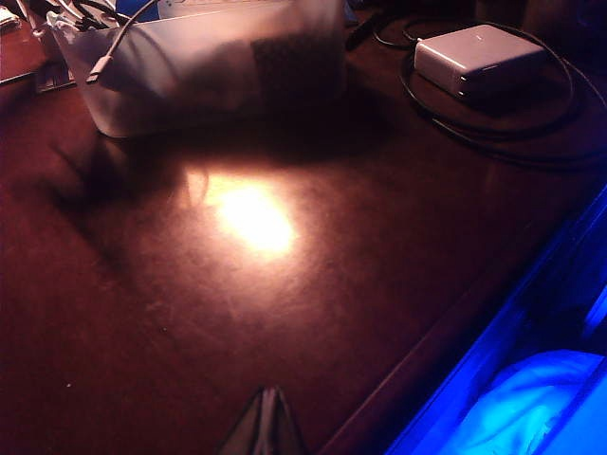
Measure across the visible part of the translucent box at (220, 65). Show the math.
Physical size ~ 21.1 cm
Opposite edges: (78, 84), (342, 50)
Apparent size = sqrt((342 - 78)**2 + (84 - 50)**2) = 266 px
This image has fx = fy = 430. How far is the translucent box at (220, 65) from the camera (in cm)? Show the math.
Distance from the camera = focal length * physical size / apparent size = 430 * 21.1 / 266 = 34.1 cm
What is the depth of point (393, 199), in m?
0.273
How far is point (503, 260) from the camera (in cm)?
23.2
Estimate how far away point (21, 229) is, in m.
0.279
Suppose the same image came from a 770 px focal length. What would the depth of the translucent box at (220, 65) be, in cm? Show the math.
Distance from the camera = focal length * physical size / apparent size = 770 * 21.1 / 266 = 61.1 cm
